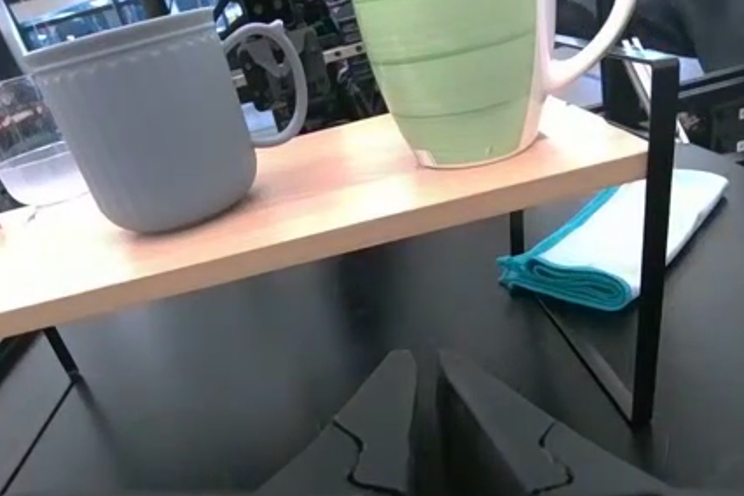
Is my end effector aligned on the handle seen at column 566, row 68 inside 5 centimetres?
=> no
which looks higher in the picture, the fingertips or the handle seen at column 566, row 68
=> the handle seen at column 566, row 68
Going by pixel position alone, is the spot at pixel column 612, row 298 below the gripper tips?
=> no
